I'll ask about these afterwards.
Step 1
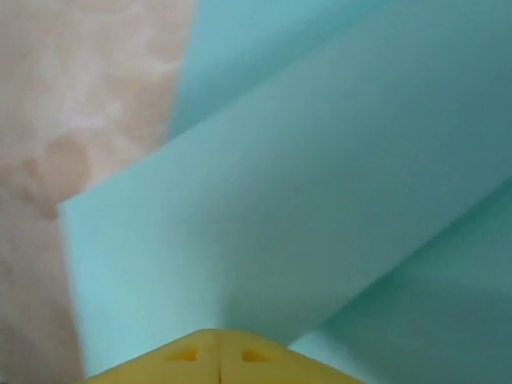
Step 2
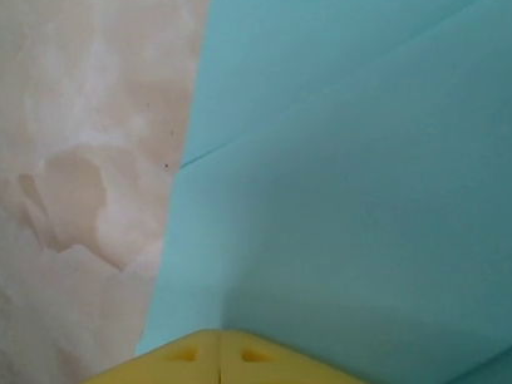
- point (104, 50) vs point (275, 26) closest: point (275, 26)
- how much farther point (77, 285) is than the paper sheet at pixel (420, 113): 2.3 in
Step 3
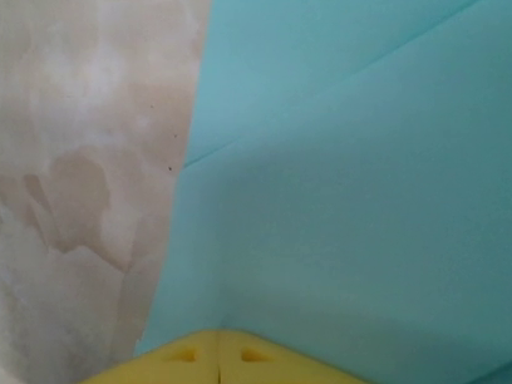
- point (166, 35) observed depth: 3.3 in
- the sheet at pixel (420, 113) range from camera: 2.4 in
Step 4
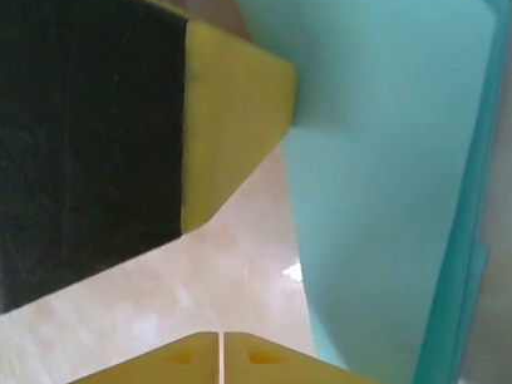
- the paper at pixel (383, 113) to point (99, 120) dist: 2.3 in
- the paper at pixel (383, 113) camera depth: 3.8 in
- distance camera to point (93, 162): 2.5 in
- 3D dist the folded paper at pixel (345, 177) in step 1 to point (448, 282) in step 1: 0.9 in
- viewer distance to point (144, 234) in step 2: 4.0 in
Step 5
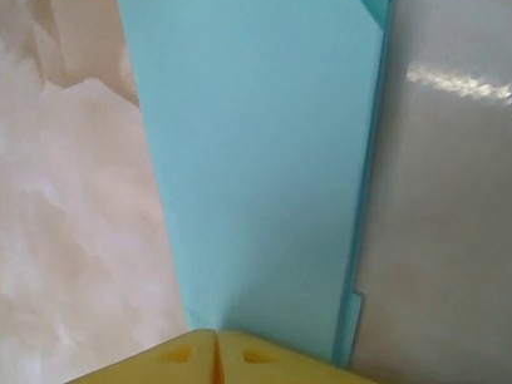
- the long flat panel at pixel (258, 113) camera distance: 3.1 in
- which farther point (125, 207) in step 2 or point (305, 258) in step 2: point (125, 207) in step 2
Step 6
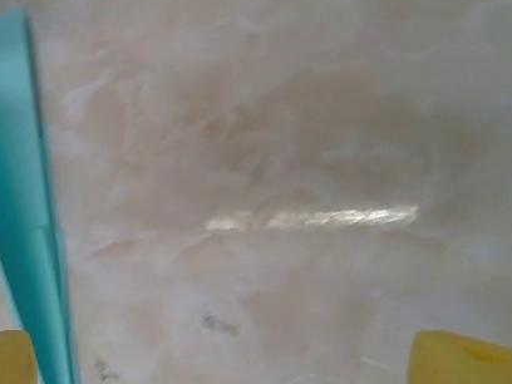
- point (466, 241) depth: 5.6 in
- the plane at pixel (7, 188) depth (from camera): 8.0 in
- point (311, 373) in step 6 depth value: 6.2 in
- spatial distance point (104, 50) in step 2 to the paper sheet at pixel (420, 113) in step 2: 2.5 in
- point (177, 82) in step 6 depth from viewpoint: 6.9 in
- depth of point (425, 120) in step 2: 2.4 in
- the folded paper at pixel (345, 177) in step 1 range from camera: 3.1 in
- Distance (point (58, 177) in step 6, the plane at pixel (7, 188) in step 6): 1.1 in
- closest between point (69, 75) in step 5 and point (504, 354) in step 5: point (504, 354) in step 5
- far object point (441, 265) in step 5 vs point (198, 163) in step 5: point (198, 163) in step 5
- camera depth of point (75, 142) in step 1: 5.4 in
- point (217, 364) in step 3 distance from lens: 3.0 in
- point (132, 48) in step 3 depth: 3.6 in
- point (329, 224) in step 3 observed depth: 2.8 in
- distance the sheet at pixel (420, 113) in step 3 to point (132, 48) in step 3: 2.2 in
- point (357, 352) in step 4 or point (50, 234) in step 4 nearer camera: point (50, 234) in step 4
